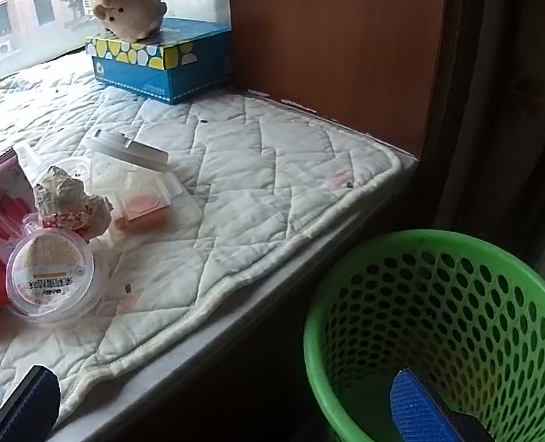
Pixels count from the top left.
Range to the point at (515, 61)?

roughly 0.559 m

What's the camera's distance to the green basket at (442, 258)?

roughly 0.424 m

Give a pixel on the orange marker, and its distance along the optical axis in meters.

I can't spot any orange marker.

